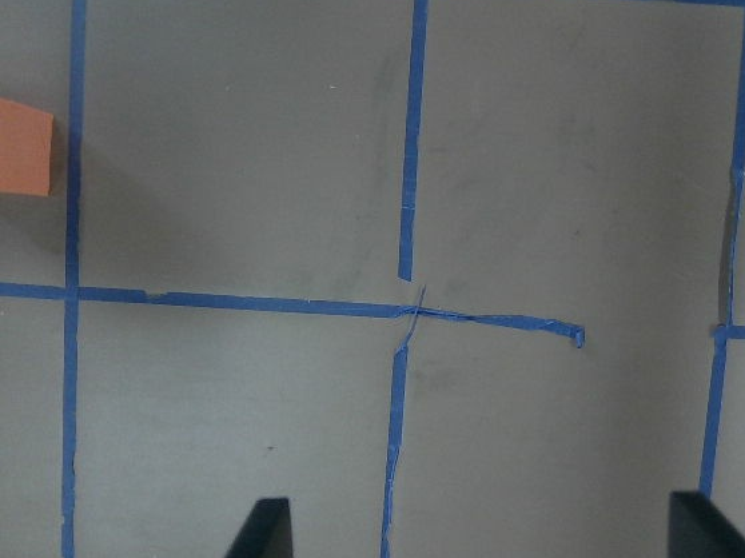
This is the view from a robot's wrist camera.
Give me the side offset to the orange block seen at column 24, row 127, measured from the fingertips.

Around 28.5 cm left.

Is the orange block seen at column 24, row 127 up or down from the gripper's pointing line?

Move the gripper up.

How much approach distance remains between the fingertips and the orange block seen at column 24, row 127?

Looks like 26.5 cm.

